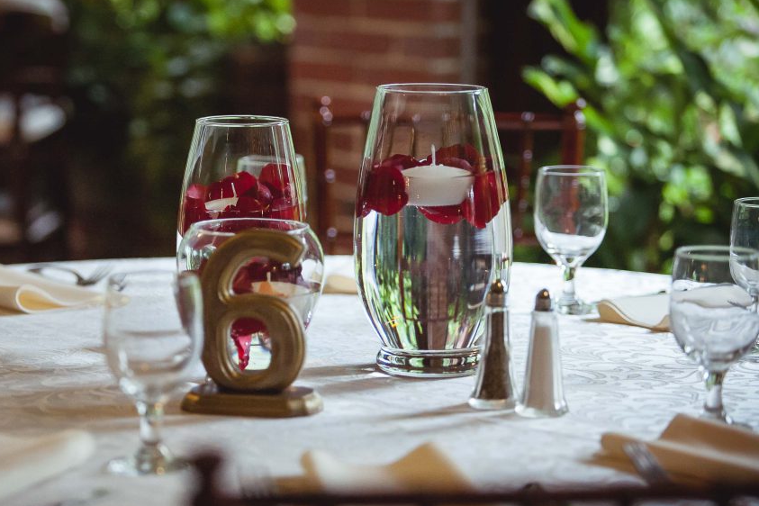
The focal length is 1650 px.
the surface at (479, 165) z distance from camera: 1.5 m
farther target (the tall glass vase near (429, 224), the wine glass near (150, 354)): the tall glass vase
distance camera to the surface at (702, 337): 1.4 m
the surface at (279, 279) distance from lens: 1.5 m
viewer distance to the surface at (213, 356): 1.4 m
